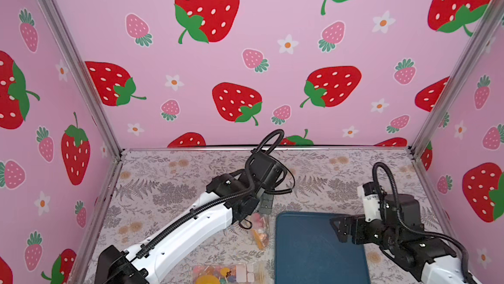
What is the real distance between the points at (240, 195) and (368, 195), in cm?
36.1
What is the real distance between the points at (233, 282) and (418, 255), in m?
0.51
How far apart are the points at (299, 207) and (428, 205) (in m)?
0.45
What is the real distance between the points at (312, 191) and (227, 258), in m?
0.39
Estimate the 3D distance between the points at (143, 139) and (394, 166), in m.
0.97
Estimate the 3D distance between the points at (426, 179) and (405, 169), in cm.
10.5
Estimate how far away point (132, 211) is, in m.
1.06
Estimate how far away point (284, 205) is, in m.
1.08
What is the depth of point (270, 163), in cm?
60.8
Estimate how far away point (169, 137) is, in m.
1.24
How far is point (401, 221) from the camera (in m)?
0.62
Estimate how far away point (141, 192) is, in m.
1.12
